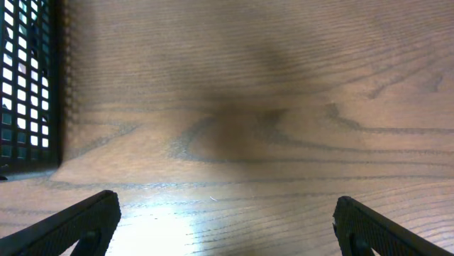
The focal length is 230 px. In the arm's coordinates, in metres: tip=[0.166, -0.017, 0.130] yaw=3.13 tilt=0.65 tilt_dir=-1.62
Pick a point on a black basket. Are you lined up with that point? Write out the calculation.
Black basket: pixel (29, 70)
Spot straight below the gripper: (221, 192)
Gap right in the image ~ -0.175 m
Gap up in the image ~ 0.107 m
Image right, in the arm's axes = (cos(yaw), sin(yaw)) = (cos(3.13), sin(3.13)) = (-1.000, 0.012)
Image up, in the arm's axes = (-sin(yaw), cos(yaw)) = (-0.012, -1.000)
Move = gap right * image right + gap up * image up = -0.175 * (-1.000, 0.012) + 0.107 * (-0.012, -1.000) = (0.174, -0.109) m
New position = tip + move = (0.166, -0.017) + (0.174, -0.109) = (0.340, -0.126) m
Distance to move = sqrt(0.174**2 + (-0.109)**2) = 0.205 m
Lined up (within 0.02 m)? 0.205 >= 0.02, so no
